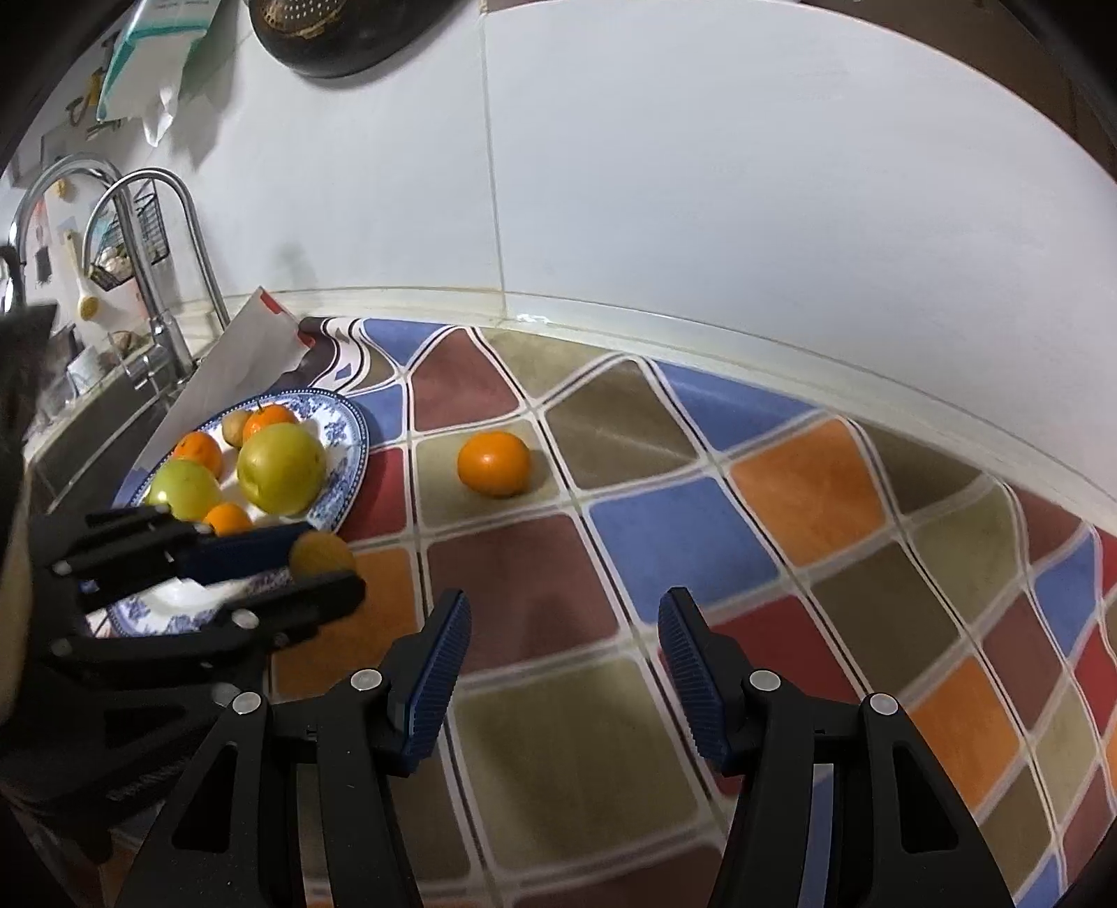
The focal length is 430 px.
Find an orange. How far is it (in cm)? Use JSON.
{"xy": [494, 462], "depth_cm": 19.5}
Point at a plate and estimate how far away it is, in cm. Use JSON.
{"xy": [339, 420], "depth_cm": 24.6}
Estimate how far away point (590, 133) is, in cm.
16.2
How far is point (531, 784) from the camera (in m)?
0.116
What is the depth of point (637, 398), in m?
0.217
